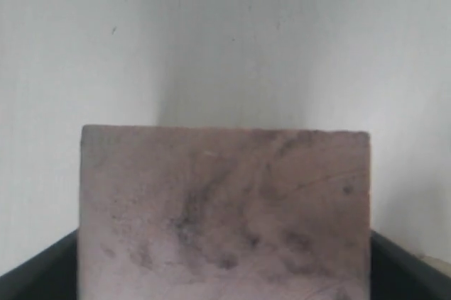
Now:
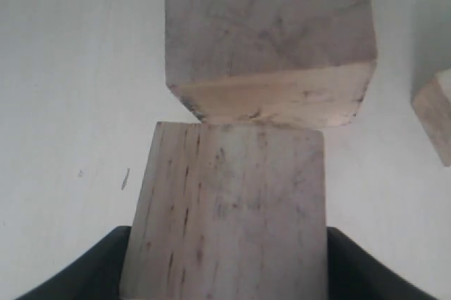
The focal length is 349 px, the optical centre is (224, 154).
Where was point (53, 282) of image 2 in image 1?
on the gripper
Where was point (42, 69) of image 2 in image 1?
out of view
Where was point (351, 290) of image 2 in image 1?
on the gripper
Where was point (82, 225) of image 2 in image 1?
out of view
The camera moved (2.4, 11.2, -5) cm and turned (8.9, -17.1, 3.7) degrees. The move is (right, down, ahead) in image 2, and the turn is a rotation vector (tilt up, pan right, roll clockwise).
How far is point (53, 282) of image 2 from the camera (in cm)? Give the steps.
In image 1: it moves with the camera, so can't triangulate
Depth ~ 7.9 cm
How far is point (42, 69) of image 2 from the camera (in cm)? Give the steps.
In image 1: out of view, so can't triangulate
Depth ~ 25.4 cm
